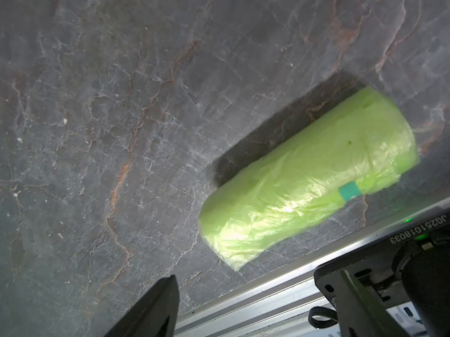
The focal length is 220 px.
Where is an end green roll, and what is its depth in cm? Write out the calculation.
Location: (352, 153)
Endpoints: (210, 247), (404, 118)
Size in the image = √((404 - 210)² + (247 - 118)²) = 233 px
Real size ≈ 13.9 cm
Depth = focal length · real size / size in the image = 220 · 13.9 / 233 = 13.1 cm
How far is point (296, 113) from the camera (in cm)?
15.9
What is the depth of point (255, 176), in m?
0.14
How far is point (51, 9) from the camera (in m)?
0.15
